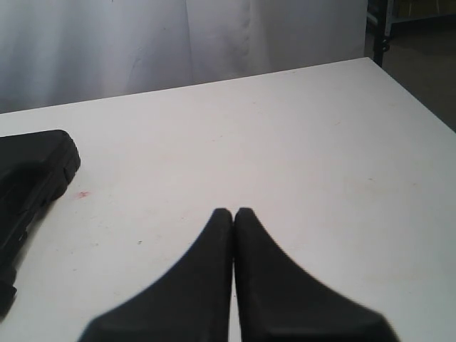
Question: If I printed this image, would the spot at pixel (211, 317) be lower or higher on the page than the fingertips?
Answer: The spot at pixel (211, 317) is lower in the image.

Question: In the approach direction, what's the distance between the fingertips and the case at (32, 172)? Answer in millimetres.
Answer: About 284 mm.

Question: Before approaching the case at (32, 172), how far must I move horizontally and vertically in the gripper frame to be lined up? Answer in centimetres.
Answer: Shift 22.6 cm to the left and 8.8 cm down.

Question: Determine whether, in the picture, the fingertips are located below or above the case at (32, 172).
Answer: The fingertips appear below the case at (32, 172) in the picture.

